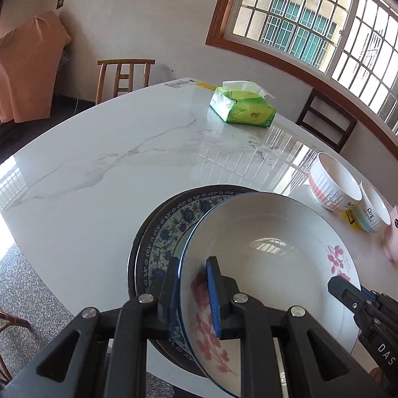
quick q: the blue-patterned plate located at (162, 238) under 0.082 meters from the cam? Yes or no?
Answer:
No
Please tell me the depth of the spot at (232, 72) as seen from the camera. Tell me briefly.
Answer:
About 0.934 meters from the camera.
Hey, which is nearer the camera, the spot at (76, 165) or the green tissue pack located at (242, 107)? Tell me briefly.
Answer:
The spot at (76, 165), by the look of it.
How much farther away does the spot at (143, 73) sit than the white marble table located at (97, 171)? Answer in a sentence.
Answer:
The gap is 0.849 meters.
